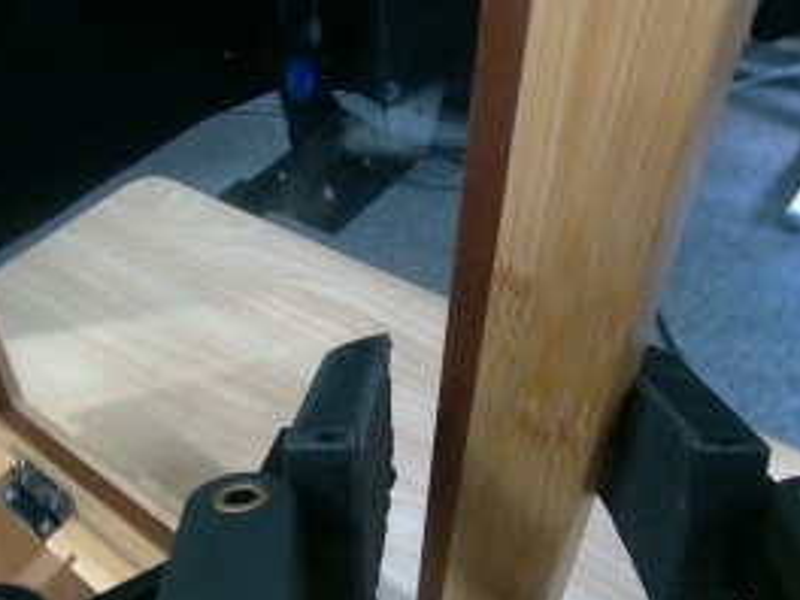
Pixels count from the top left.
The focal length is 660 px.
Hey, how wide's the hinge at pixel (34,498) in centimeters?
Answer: 1.7 cm
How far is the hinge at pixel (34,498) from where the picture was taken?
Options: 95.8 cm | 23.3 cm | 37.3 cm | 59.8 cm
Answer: 23.3 cm
